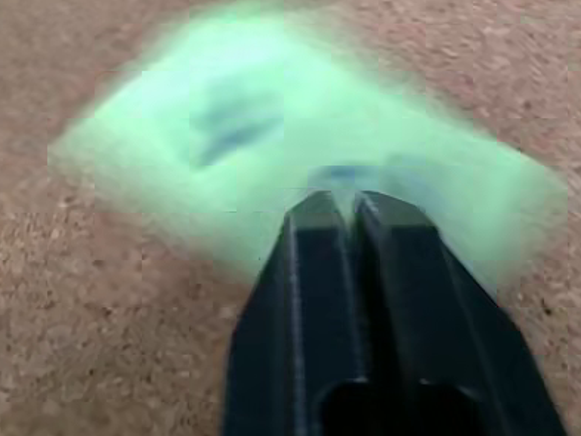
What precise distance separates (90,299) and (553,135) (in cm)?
10.4

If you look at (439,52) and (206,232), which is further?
(439,52)

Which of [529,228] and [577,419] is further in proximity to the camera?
[529,228]

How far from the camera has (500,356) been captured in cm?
6.5

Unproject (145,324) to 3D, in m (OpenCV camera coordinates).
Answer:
(-0.025, 0.018, 0.101)

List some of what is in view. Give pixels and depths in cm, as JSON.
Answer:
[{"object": "blurred green note", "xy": [256, 132], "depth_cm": 12.7}]

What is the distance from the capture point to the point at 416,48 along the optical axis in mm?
153

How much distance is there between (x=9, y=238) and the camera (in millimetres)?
116

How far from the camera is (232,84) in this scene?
139 mm

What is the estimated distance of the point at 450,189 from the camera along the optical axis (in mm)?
117

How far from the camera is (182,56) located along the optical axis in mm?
148

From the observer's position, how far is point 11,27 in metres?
0.164

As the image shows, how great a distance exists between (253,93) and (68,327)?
6.6 centimetres

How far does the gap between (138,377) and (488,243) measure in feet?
0.218

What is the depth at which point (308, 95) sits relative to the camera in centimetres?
13.7

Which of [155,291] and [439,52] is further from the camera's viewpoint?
[439,52]

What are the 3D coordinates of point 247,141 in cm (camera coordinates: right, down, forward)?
(-0.9, -1.7, 12.5)

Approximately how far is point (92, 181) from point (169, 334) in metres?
0.043
